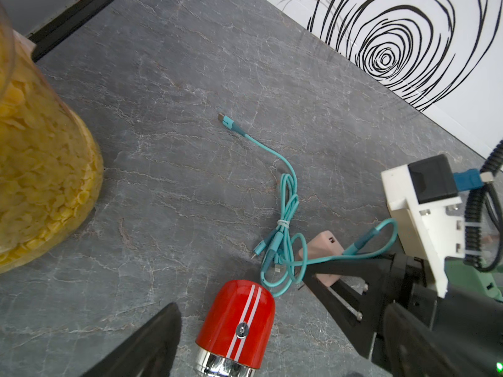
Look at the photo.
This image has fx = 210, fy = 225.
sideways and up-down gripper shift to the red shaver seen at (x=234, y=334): Left by 1.5 inches, down by 3.2 inches.
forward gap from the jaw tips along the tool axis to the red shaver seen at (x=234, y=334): 1.5 inches.
